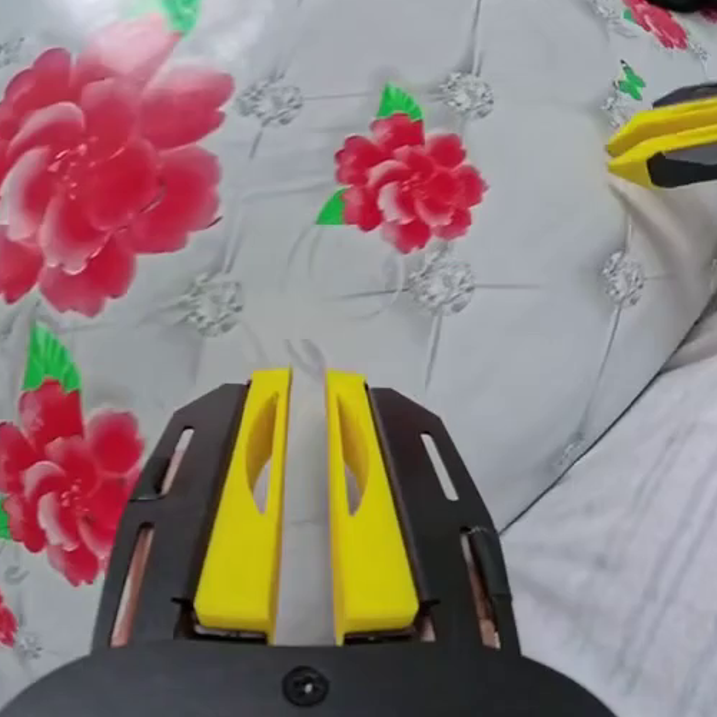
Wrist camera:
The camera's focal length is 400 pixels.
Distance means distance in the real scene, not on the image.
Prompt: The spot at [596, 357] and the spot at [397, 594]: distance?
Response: Roughly 0.221 m.

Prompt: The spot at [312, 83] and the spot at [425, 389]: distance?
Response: Roughly 0.190 m.

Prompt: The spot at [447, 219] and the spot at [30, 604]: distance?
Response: Roughly 0.394 m.

